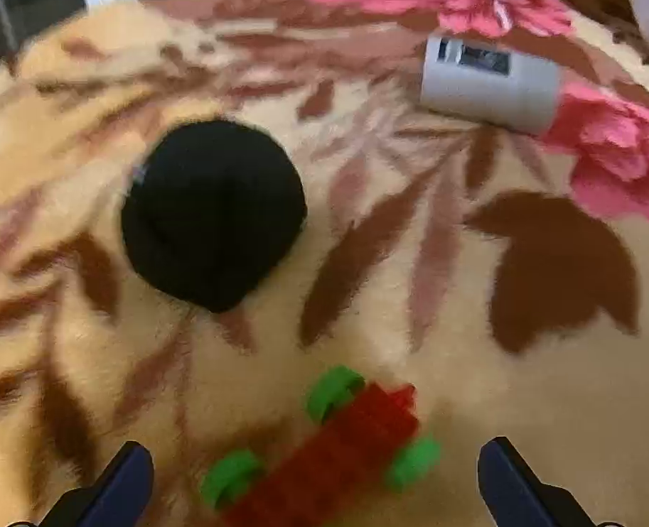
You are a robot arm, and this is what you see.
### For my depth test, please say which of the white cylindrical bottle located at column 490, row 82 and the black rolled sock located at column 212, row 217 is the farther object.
The white cylindrical bottle.

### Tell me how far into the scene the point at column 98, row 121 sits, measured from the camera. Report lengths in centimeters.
~24 centimeters.

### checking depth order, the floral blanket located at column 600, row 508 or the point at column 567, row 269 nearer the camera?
The floral blanket located at column 600, row 508.

